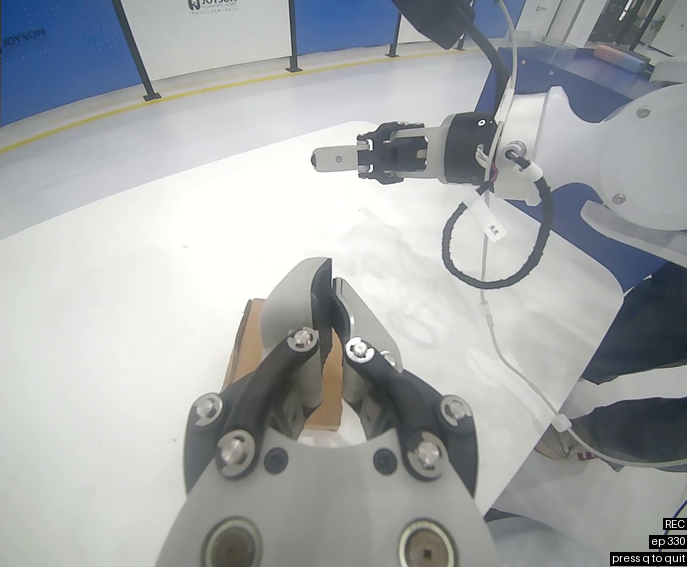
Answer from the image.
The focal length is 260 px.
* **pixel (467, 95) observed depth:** 100.0 inches
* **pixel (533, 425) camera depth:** 9.1 inches
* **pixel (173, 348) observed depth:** 10.3 inches
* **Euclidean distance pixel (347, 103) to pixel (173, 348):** 104.0 inches
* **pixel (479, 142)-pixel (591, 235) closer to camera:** Pixel (479, 142)
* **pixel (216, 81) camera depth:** 94.8 inches
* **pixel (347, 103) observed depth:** 89.4 inches
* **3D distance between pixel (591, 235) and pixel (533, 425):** 12.8 inches
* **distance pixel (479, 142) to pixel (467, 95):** 127.6 inches
